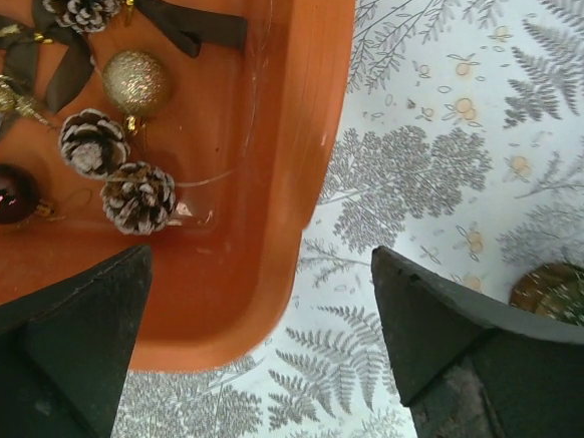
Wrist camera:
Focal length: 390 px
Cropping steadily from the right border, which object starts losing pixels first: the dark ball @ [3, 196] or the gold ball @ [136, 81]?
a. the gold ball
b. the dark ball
a. the gold ball
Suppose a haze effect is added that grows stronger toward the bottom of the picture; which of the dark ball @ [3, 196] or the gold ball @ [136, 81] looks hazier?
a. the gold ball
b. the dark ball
b. the dark ball
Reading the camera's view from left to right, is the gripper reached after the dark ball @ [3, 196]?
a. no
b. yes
b. yes
